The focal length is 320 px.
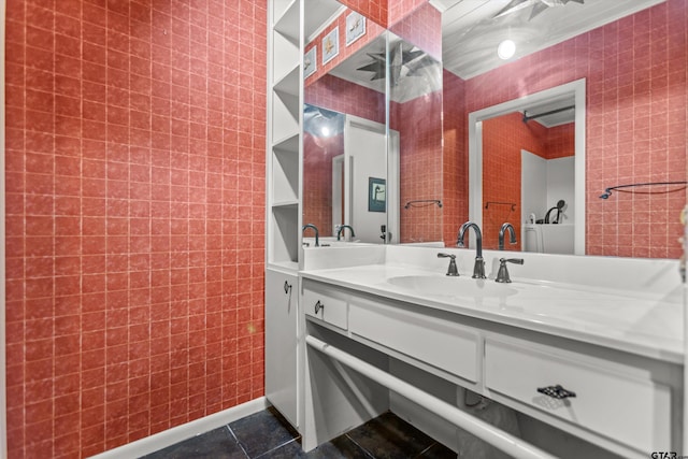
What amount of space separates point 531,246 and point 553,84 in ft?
1.92

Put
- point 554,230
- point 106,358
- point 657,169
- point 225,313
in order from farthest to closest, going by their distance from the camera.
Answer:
point 225,313, point 106,358, point 554,230, point 657,169

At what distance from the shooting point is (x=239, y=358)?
1.73m

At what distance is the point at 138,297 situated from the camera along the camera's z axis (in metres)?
1.45

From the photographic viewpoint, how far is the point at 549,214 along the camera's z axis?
3.74 feet

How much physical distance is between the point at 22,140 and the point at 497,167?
1820 millimetres

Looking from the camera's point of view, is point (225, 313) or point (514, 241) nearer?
point (514, 241)

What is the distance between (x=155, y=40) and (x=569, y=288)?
1.96m

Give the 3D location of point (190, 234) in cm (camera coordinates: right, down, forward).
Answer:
(-75, 3, 158)

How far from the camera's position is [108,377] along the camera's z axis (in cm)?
138

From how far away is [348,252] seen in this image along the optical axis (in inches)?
65.3

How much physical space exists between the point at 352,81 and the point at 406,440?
6.22 ft

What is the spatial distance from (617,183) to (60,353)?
2.08m

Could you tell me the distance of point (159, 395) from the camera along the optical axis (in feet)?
4.93

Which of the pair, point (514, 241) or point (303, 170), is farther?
point (303, 170)

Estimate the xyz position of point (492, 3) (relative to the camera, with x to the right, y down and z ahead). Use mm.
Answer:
(617, -935, 1340)

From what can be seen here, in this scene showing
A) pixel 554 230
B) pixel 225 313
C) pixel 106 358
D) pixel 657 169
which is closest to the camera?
pixel 657 169

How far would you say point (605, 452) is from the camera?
3.40ft

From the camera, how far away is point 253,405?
5.79 ft

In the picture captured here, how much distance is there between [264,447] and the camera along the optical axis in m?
1.51

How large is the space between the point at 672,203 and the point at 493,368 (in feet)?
2.29

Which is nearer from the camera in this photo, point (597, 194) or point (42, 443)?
point (597, 194)

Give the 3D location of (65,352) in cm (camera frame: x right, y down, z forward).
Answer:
(-111, 49, 129)
